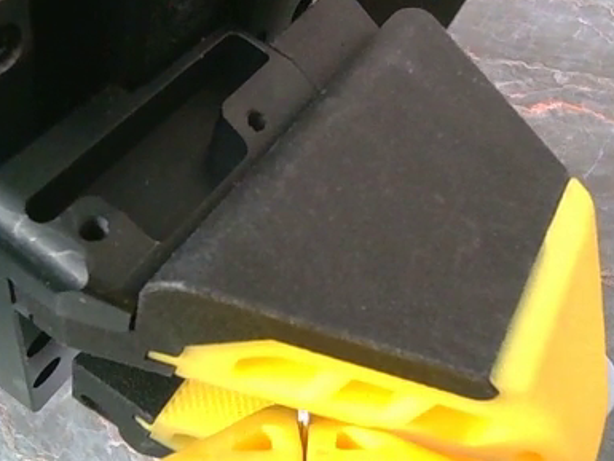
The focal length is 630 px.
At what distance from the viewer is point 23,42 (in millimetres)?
61

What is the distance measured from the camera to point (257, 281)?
61 millimetres

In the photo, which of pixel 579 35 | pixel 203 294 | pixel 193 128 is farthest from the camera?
pixel 579 35

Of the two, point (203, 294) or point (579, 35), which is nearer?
point (203, 294)

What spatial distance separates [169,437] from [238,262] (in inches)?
2.02

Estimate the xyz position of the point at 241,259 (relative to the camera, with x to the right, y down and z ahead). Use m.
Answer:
(-0.006, 0.003, 0.062)

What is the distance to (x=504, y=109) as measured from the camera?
87 millimetres

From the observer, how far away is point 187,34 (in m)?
0.08

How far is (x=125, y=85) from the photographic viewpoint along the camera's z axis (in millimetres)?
74

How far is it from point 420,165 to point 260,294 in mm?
27

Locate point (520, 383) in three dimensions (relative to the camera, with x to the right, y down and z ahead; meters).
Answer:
(0.022, 0.016, 0.065)

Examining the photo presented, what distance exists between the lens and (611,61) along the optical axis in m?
0.38

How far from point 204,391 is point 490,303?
5.2cm

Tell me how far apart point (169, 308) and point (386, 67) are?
0.04 meters

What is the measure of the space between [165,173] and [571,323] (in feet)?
0.17

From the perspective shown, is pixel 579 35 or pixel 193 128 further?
pixel 579 35

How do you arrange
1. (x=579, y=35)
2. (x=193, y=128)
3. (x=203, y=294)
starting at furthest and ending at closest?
1. (x=579, y=35)
2. (x=193, y=128)
3. (x=203, y=294)

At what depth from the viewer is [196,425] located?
9.8 cm

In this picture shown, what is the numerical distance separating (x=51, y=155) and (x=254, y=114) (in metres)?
0.02

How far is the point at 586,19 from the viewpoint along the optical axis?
409mm

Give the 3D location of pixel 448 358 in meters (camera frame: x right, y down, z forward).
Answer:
(0.014, 0.013, 0.064)

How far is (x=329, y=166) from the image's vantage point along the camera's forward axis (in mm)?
71

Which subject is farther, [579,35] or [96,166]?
[579,35]
